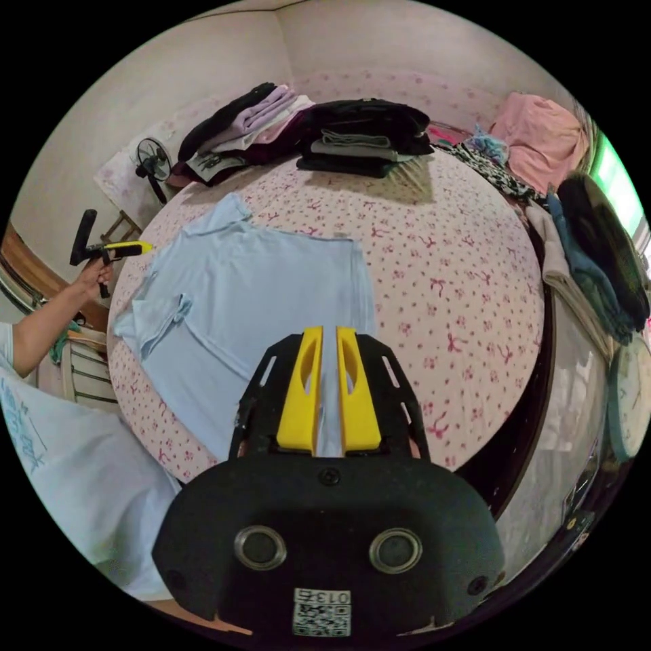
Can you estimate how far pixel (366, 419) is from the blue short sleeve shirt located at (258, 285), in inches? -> 9.7 inches
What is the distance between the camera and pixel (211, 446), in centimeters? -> 18.5 centimeters
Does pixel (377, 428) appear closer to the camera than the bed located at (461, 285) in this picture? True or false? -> True
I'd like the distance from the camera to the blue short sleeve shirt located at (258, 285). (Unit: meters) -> 0.261 meters
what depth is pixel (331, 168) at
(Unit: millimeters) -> 362 millimeters
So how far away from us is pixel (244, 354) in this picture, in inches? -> 8.7 inches
